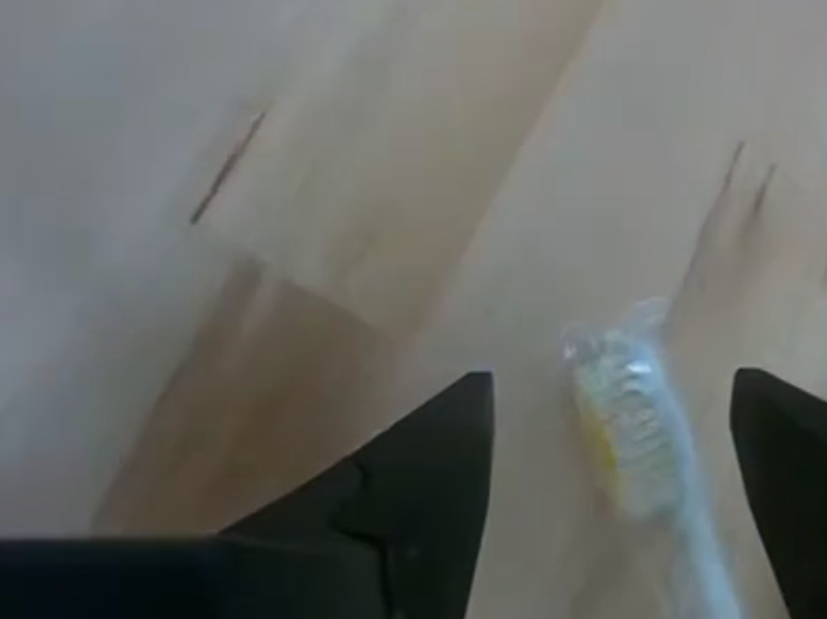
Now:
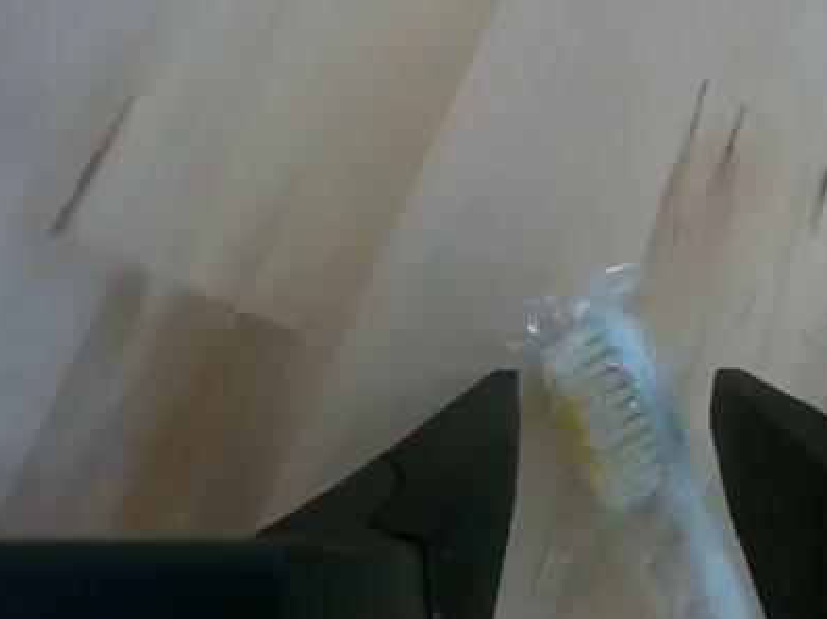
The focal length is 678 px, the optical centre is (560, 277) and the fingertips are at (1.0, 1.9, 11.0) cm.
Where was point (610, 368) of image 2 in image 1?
[634, 391]
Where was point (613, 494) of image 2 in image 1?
[632, 503]
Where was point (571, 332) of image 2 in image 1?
[603, 355]
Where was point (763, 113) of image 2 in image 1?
[790, 174]
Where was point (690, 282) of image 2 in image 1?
[714, 324]
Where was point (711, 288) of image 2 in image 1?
[732, 331]
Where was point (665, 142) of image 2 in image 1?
[701, 192]
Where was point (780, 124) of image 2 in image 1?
[804, 185]
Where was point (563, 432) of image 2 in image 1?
[589, 445]
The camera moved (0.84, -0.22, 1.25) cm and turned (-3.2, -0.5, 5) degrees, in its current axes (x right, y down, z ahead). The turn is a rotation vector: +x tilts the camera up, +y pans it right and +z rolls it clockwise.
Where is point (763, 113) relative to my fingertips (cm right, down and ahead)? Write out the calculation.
Match in image 1: (790, 174)
Lens distortion: small
Corrected for the turn = (790, 174) rotated by (3.2, 0.5, -5) degrees = (788, 114)
Parallax in x = 788 - 763 = 25 px
Pixels from centre = 788 - 560 = 228 px
Depth = (focal length * move right - pixels from centre * move ahead) / parallax = (678 * 0.84 - 228 * 1.25) / 25 = (569.52 - 285) / 25 = 284.52 / 25 = 11.4 cm
Right of the camera = (x - centre x) * depth / focal length = (763 - 560) * 11.4 / 678 = 3.4 cm
Down from the camera = (y - centre y) * depth / focal length = (113 - 277) * 11.4 / 678 = -2.8 cm
From the fingertips = (right, down, depth) - fingertips = (3.4, -2.8, 11.4) - (1.0, 1.9, 11.0) = (2.4, -4.7, 0.4) cm
Is that point where the fingertips would close? no
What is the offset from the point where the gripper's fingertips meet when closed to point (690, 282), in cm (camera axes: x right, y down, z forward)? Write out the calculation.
Match in image 1: (714, 324)
Lens distortion: small
Corrected for the turn = (714, 324) rotated by (3.2, 0.5, -5) degrees = (722, 272)
Parallax in x = 722 - 690 = 32 px
Pixels from centre = 722 - 560 = 162 px
Depth = (focal length * move right - pixels from centre * move ahead) / parallax = (678 * 0.84 - 162 * 1.25) / 32 = (569.52 - 202.5) / 32 = 367.02 / 32 = 11.5 cm
Right of the camera = (x - centre x) * depth / focal length = (690 - 560) * 11.5 / 678 = 2.2 cm
Down from the camera = (y - centre y) * depth / focal length = (282 - 277) * 11.5 / 678 = 0.1 cm
From the fingertips = (right, down, depth) - fingertips = (2.2, 0.1, 11.5) - (1.0, 1.9, 11.0) = (1.2, -1.8, 0.5) cm
Is that point where the fingertips would close? maybe
